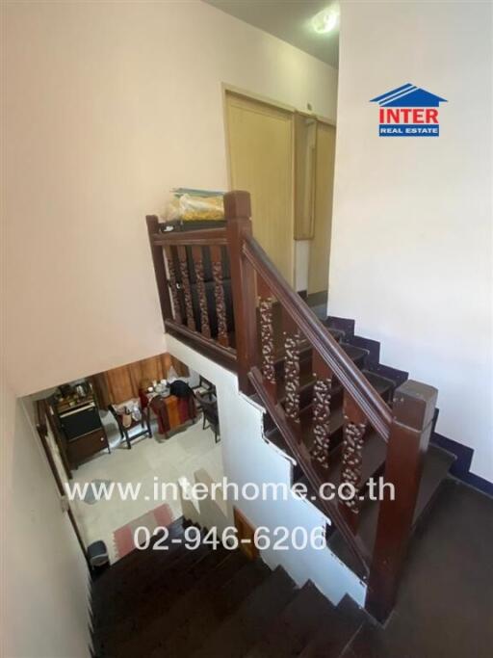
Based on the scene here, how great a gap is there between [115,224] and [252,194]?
4.52 feet

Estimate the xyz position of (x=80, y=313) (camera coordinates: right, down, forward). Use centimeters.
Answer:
(-113, -11, 187)

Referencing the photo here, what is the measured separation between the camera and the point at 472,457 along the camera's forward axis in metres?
1.61

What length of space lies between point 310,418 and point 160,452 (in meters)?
3.77

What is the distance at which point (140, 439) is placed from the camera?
15.7ft

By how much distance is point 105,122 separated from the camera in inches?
69.4

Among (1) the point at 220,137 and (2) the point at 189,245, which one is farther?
(1) the point at 220,137

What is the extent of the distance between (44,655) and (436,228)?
2.62m

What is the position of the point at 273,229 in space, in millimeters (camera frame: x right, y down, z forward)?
(288, -1041, 2881)

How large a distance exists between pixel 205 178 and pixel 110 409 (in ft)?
13.8

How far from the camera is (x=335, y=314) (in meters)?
2.26

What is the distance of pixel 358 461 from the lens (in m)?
1.08

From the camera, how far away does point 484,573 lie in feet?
4.14

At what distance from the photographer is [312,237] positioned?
3158 millimetres

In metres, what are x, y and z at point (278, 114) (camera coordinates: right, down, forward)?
(0.31, -2.07, 2.64)

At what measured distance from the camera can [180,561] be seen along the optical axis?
2.62 metres

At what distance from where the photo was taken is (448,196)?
4.91 ft

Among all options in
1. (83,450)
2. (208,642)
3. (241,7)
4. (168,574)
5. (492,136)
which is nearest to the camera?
(492,136)

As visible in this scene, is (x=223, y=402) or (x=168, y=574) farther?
(x=168, y=574)

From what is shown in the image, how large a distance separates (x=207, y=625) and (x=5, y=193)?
2.98 meters

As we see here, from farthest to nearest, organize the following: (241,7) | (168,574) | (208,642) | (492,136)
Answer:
(168,574), (241,7), (208,642), (492,136)

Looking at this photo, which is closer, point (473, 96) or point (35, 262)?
point (473, 96)

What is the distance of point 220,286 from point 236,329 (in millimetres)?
315
